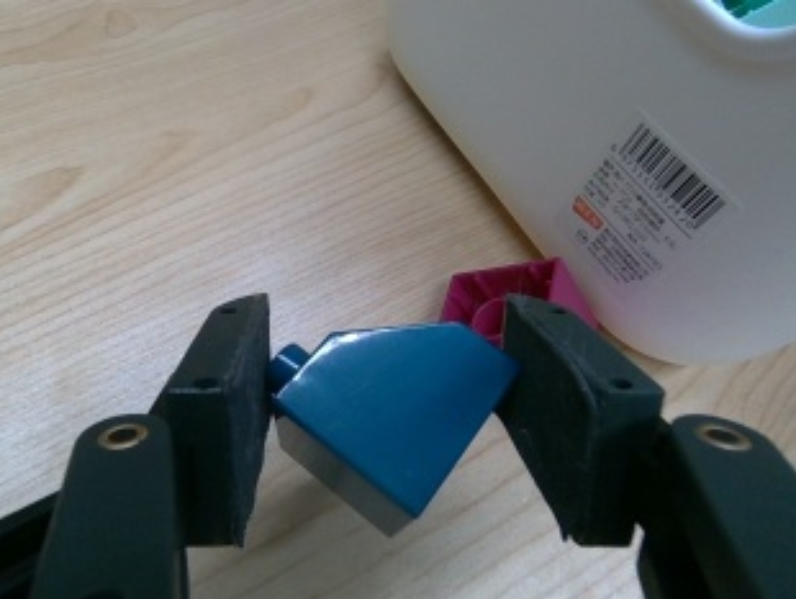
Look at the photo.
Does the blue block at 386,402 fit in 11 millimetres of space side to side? No.
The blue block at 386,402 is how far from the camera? The blue block at 386,402 sits about 88 millimetres away.
